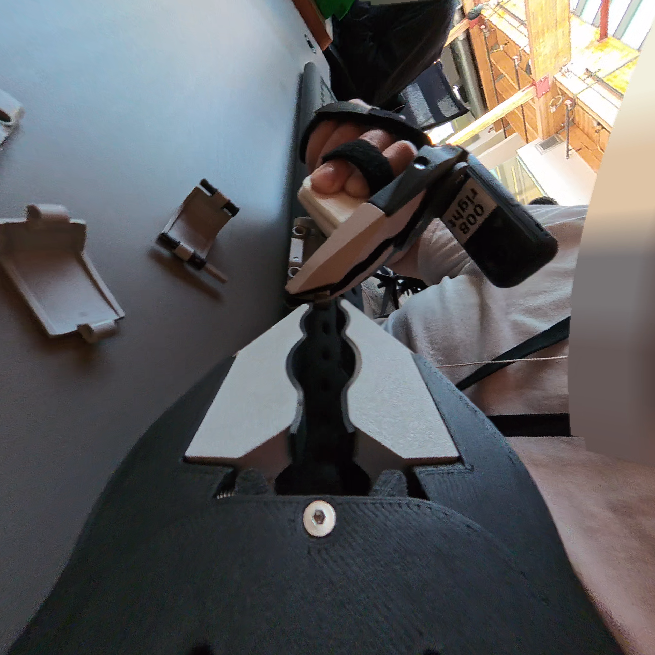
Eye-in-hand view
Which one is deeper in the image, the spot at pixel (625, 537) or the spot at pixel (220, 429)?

spot at pixel (625, 537)

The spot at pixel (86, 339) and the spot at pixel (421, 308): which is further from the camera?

spot at pixel (421, 308)

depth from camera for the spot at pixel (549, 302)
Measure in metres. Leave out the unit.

0.251

